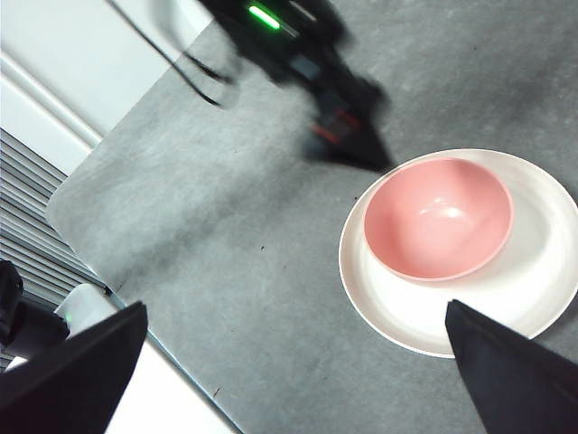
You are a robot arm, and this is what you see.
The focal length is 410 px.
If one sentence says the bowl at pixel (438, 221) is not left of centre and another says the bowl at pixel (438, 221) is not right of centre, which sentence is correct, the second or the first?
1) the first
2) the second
1) the first
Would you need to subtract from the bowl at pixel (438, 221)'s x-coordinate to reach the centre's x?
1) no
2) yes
2) yes
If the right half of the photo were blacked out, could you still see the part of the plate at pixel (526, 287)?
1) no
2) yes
1) no
